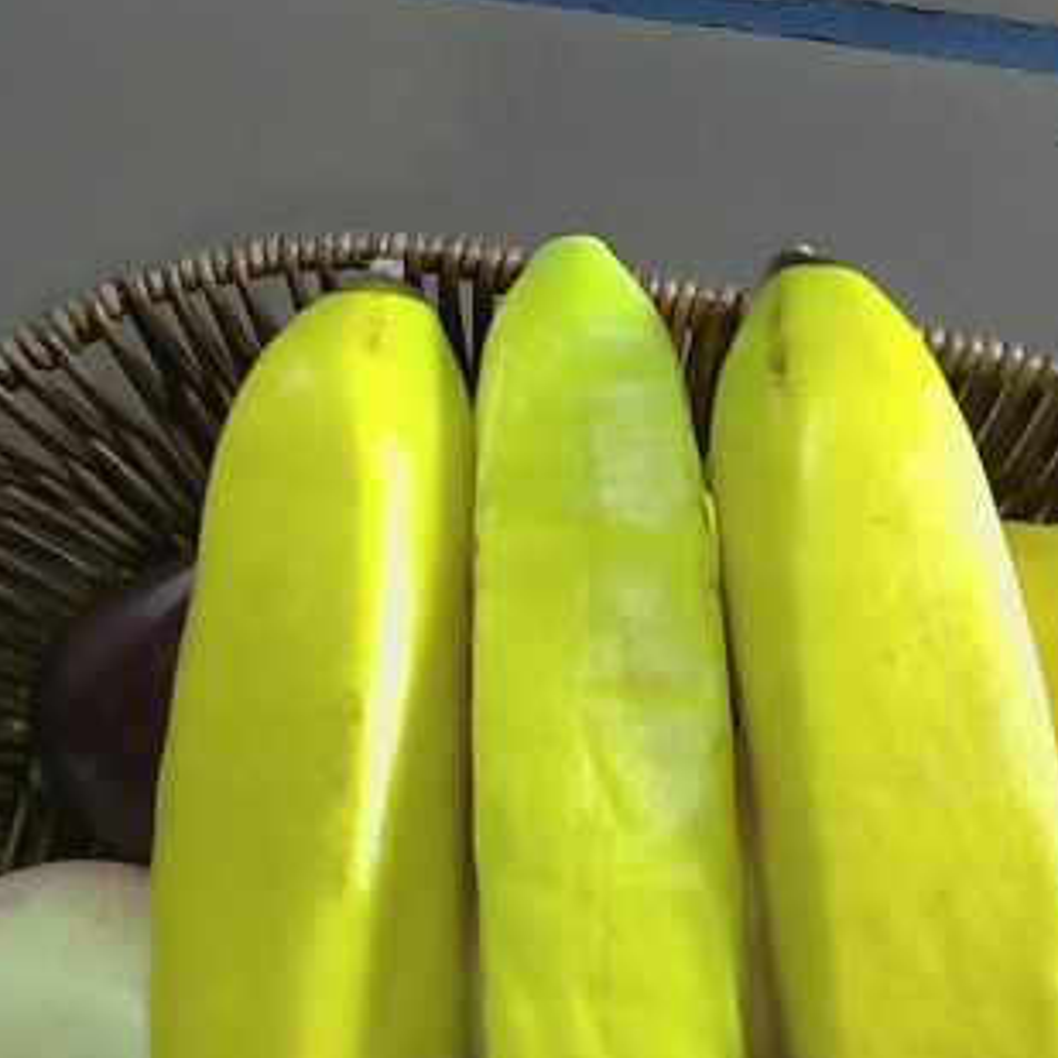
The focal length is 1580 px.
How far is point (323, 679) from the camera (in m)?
0.17
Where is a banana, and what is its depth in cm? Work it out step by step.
Location: (919, 878)
Endpoints: (750, 773), (1054, 742)
Span in pixels = √((1054 − 750)² + (773 − 742)²) = 306 px
Physical span ≈ 3.0 cm
Distance = focal length × physical span / span in pixels = 1580 × 3.0 / 306 = 15.5 cm
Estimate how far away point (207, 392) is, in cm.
29.7
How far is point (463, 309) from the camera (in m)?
0.28
